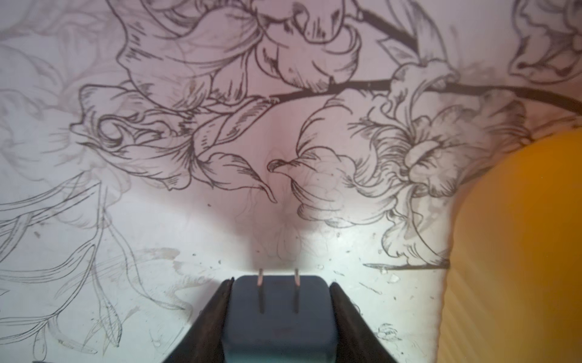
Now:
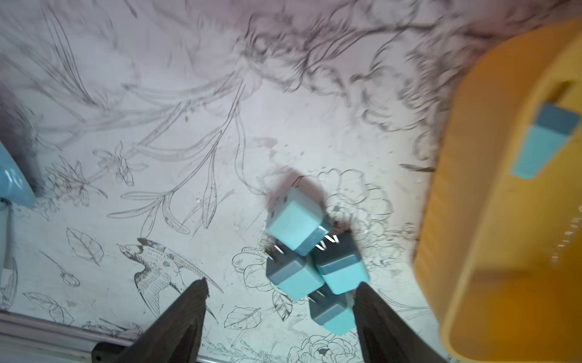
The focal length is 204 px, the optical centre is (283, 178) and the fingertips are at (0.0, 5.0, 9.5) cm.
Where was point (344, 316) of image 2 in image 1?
out of view
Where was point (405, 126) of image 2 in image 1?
[365, 220]
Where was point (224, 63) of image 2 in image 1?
[64, 161]
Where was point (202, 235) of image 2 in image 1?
[115, 353]
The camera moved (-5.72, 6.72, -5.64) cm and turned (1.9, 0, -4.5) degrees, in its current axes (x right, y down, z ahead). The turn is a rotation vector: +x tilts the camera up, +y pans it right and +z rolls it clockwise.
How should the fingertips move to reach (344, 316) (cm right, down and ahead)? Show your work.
Match in image 1: out of view, so can't triangulate
Depth by eye ≈ 21.4 cm
Right of the camera ≈ 6.5 cm
Down from the camera ≈ 13.7 cm
Offset = (right, down, depth) - fingertips = (6.5, 13.7, 21.4) - (0.0, 5.0, 9.5) = (6.5, 8.7, 11.9) cm
Would the fingertips close on that exact spot? no
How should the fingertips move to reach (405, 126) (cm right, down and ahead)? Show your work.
Match in image 1: (365, 220)
Lens distortion: small
Without the rotation = (365, 220) rotated by (-1.9, 0, 4.5) degrees = (362, 233)
Shift in y = 233 - 126 = 107 px
Pixels from centre = 233 - 178 = 55 px
Depth = (focal length * move down - pixels from centre * move ahead) / shift = (204 * 6.72 - 55 * (-5.64)) / 107 = (1370.88 - (-310.2)) / 107 = 1681.08 / 107 = 15.7 cm
Right of the camera ≈ 9.5 cm
Down from the camera ≈ -3.7 cm
Offset = (right, down, depth) - fingertips = (9.5, -3.7, 15.7) - (0.0, 5.0, 9.5) = (9.5, -8.7, 6.2) cm
Would the fingertips close on that exact spot? no
